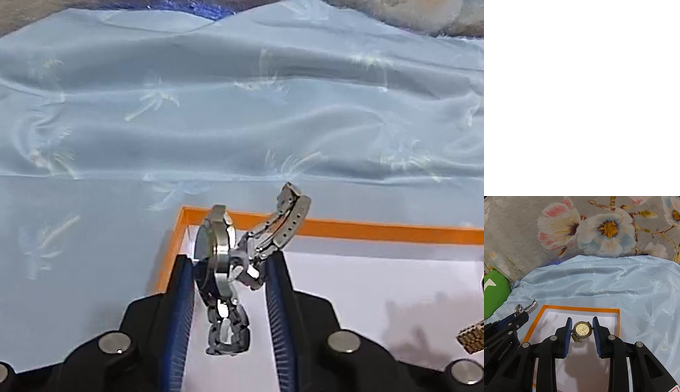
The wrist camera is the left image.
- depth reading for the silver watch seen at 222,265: 5 inches
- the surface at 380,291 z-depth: 9 inches
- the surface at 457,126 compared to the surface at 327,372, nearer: the surface at 327,372
